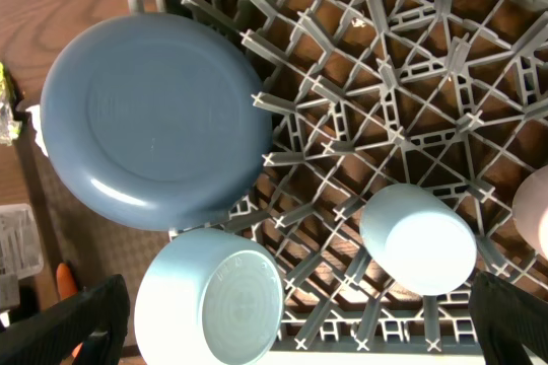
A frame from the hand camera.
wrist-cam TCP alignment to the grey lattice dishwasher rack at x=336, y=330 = 1 inch to the right, 9 inches down
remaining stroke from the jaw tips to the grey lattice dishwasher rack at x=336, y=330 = 7 inches
